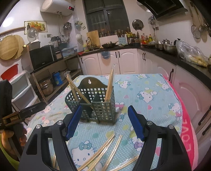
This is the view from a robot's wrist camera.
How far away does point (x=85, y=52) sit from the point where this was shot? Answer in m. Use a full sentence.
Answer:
Looking through the camera, point (x=85, y=52) is about 1.599 metres away.
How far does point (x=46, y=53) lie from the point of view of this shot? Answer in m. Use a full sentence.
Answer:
Looking through the camera, point (x=46, y=53) is about 0.817 metres away.
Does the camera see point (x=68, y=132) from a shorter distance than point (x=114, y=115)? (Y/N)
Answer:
Y
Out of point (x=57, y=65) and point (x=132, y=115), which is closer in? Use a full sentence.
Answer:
Between point (x=57, y=65) and point (x=132, y=115), the one that comes first in depth is point (x=132, y=115).
